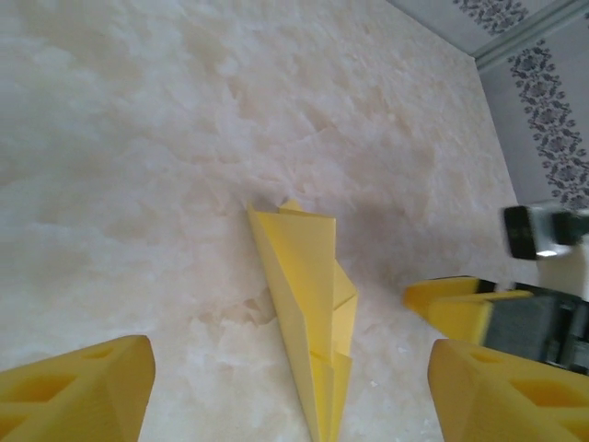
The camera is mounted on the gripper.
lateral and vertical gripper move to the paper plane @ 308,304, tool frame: Right: 1.2 centimeters and down: 8.2 centimeters.
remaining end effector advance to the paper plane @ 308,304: 12.5 centimeters.
